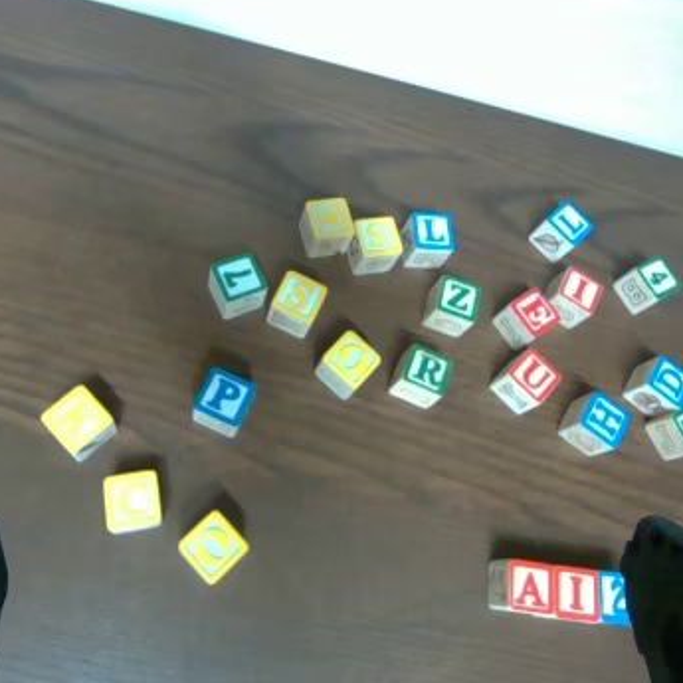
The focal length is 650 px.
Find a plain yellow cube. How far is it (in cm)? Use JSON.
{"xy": [131, 491], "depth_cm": 36.4}
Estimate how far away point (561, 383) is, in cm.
47.7
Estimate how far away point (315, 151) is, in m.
0.512
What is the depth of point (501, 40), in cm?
50.7
